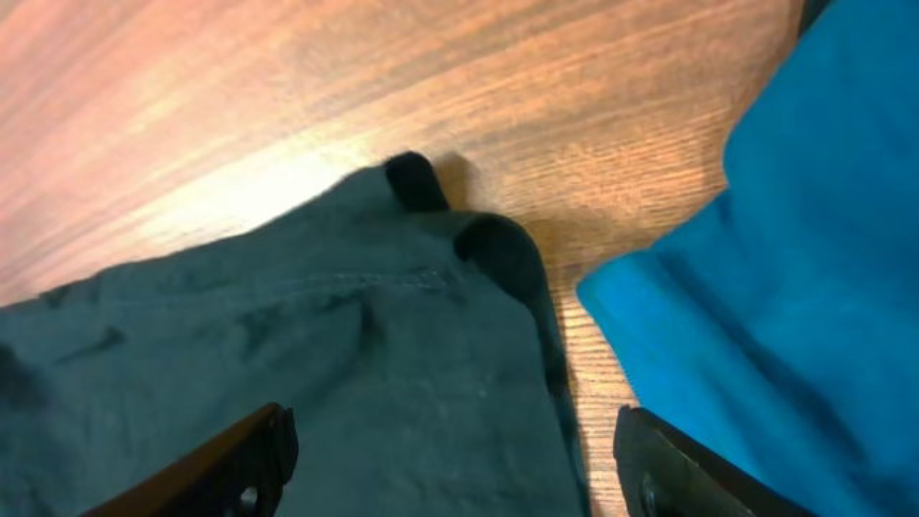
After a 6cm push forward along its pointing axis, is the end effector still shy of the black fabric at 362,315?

yep

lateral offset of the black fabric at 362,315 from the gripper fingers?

left: 5cm

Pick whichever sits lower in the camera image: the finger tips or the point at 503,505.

the point at 503,505

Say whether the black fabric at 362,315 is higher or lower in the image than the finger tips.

higher

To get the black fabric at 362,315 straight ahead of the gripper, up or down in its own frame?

down

